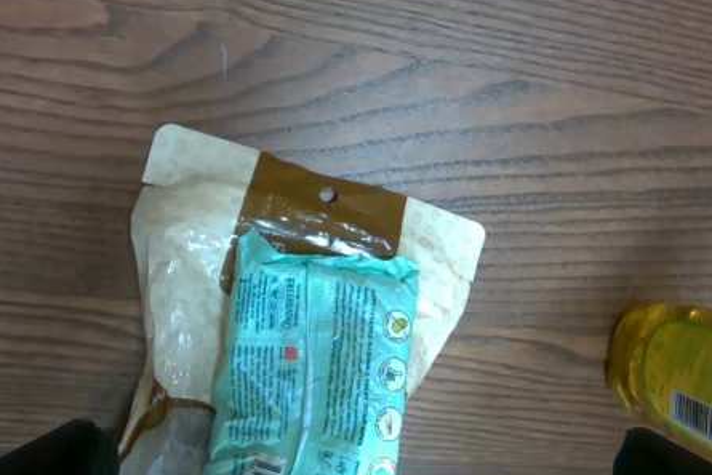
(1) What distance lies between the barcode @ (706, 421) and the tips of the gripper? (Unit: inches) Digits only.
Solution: 7.9
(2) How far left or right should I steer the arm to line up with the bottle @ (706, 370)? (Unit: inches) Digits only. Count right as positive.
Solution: 6.0
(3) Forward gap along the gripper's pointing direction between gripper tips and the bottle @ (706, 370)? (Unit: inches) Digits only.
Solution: 4.4
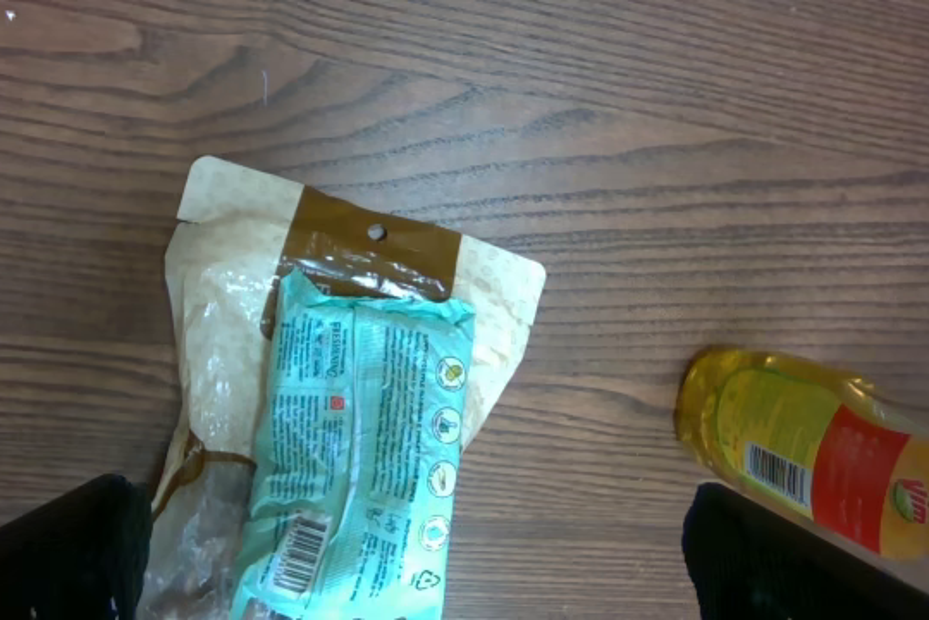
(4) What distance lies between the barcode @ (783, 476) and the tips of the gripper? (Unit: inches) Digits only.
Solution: 7.9
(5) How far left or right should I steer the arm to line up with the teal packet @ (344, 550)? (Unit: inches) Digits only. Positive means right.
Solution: -0.9
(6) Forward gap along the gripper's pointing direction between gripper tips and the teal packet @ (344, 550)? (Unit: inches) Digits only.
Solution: 2.7
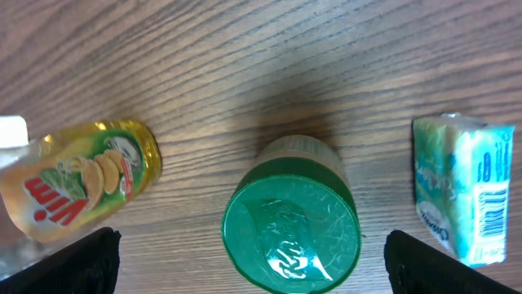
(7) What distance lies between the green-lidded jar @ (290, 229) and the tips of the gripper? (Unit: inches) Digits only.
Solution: 1.2
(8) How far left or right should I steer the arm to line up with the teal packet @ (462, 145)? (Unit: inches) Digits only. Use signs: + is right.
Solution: 4.0
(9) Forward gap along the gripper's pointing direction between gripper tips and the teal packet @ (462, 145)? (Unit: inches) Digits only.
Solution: 1.8
